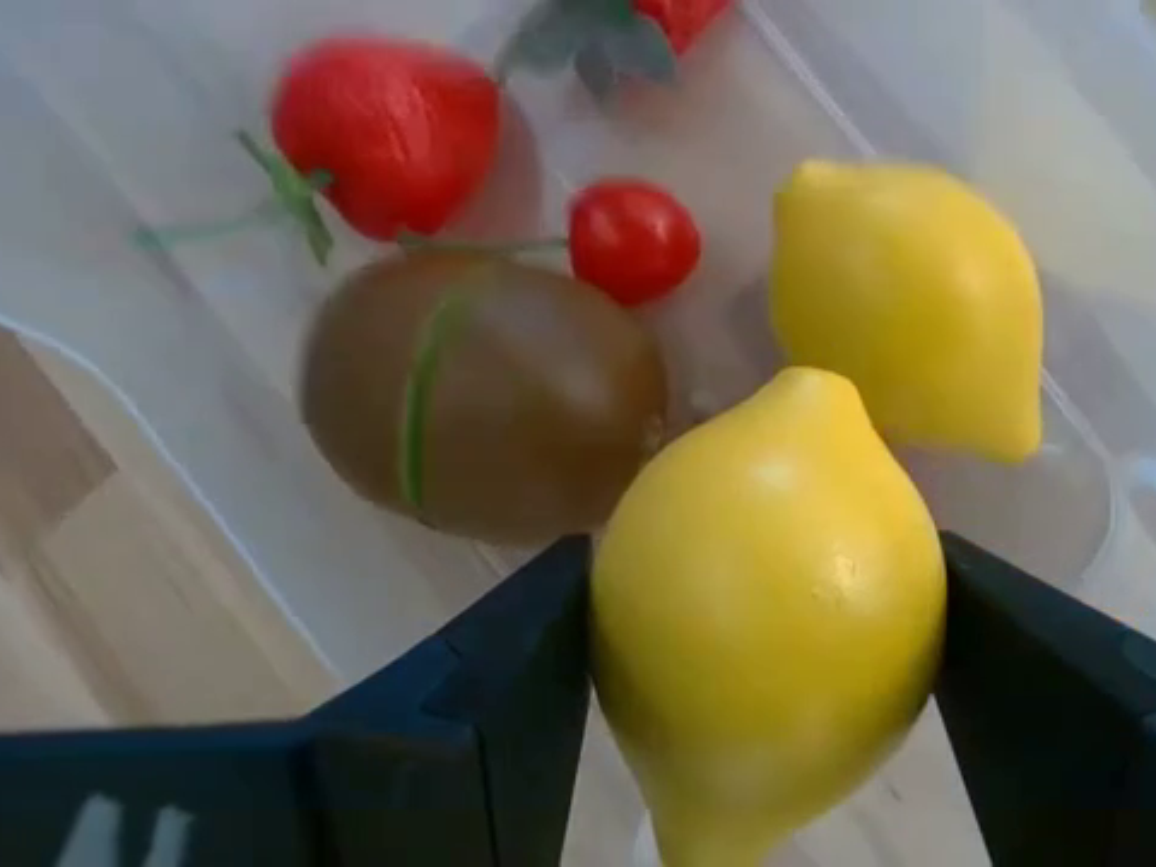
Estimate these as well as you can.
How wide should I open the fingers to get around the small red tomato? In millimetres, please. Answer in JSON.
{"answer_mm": 25}

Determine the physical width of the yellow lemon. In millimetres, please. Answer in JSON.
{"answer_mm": 45}

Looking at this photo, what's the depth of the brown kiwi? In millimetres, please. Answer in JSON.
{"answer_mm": 125}

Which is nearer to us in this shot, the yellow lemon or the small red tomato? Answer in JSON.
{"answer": "yellow lemon"}

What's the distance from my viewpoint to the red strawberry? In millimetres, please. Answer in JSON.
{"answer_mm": 138}

